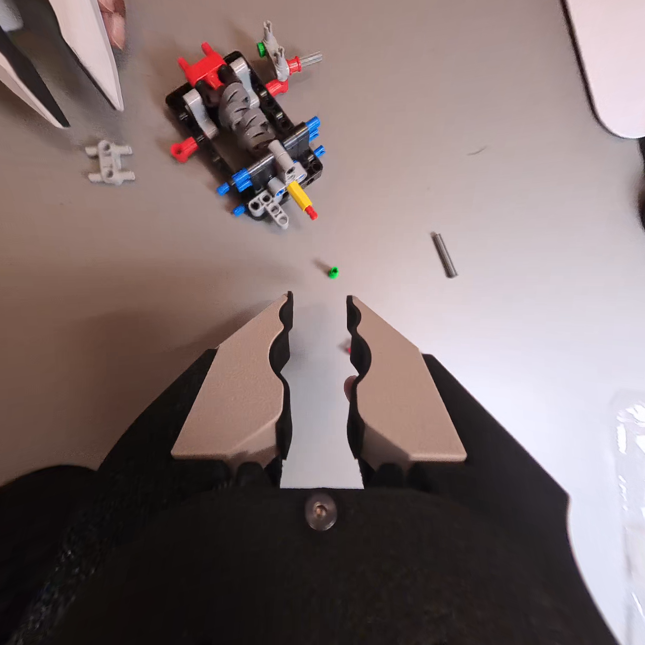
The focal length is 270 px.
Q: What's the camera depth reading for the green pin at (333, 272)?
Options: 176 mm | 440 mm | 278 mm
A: 176 mm
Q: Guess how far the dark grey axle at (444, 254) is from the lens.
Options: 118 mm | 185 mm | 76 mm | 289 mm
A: 185 mm
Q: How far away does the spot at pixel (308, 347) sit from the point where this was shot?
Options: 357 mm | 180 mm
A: 180 mm
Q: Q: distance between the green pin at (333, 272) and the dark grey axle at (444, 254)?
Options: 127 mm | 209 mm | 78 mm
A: 78 mm
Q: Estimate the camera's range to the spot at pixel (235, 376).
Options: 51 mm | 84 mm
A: 84 mm
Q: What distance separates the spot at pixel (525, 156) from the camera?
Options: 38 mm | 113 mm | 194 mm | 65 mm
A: 194 mm
